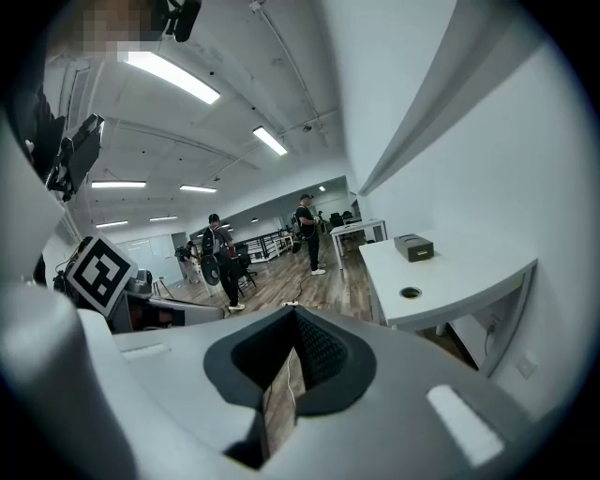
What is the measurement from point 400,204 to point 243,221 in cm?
553.6

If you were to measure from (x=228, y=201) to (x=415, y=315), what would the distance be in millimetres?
6257

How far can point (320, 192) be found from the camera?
18.644 feet

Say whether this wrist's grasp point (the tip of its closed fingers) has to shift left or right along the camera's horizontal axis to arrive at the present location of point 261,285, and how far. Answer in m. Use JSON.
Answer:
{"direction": "left", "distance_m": 0.811}

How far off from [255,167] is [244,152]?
3.676 ft

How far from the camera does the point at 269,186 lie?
5.001 m

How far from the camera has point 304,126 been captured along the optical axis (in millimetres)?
2824

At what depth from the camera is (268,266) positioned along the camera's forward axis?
15.497 ft

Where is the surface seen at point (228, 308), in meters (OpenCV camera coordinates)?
(-1.253, 1.328, 2.318)

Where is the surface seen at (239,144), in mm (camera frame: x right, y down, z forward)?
(-1573, -2592, 3392)

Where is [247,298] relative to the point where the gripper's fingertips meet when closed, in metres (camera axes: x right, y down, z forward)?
(-0.952, 1.174, 2.520)

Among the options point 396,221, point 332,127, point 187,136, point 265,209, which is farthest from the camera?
point 265,209

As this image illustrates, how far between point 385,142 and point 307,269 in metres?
3.003

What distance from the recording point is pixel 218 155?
11.579 feet

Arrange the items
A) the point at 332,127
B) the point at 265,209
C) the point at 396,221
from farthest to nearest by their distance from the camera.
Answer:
the point at 265,209 > the point at 332,127 > the point at 396,221

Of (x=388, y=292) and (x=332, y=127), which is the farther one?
(x=332, y=127)

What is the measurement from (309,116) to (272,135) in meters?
1.044

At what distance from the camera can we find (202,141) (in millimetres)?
2744

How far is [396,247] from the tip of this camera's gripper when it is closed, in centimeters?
89.0

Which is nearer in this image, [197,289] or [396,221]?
[396,221]

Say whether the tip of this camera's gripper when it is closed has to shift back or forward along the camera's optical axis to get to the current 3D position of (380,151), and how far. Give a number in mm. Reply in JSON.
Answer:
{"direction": "forward", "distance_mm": 1146}

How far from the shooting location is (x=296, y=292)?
243.3 centimetres

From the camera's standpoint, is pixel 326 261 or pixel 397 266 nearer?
pixel 397 266

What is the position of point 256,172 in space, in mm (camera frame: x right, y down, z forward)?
(-1516, -2481, 5061)

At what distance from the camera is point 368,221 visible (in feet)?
9.392

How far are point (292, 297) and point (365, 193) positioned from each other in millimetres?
3187

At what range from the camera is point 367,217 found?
3.890 metres
